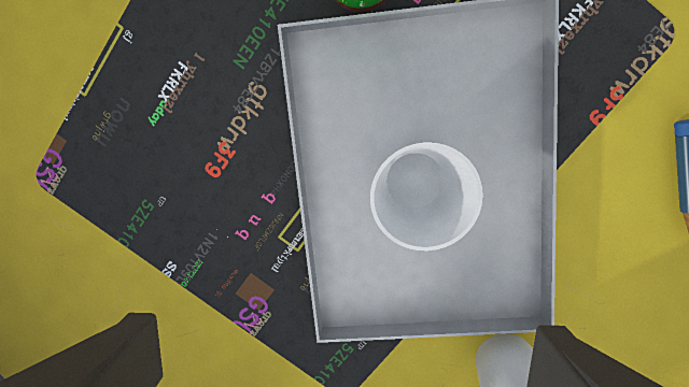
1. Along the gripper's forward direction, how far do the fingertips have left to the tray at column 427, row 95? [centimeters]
about 27.8 cm
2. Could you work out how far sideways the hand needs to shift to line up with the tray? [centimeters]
7.2 cm right
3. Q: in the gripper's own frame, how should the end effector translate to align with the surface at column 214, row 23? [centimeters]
12.6 cm left / 13.1 cm up
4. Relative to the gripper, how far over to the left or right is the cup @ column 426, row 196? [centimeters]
7.5 cm right
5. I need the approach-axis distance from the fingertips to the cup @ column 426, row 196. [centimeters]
about 27.0 cm
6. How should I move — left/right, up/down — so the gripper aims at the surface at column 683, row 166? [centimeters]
29.9 cm right / 0.4 cm up
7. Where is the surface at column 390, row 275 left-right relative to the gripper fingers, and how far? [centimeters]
4.2 cm right
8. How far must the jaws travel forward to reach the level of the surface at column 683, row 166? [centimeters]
about 25.5 cm
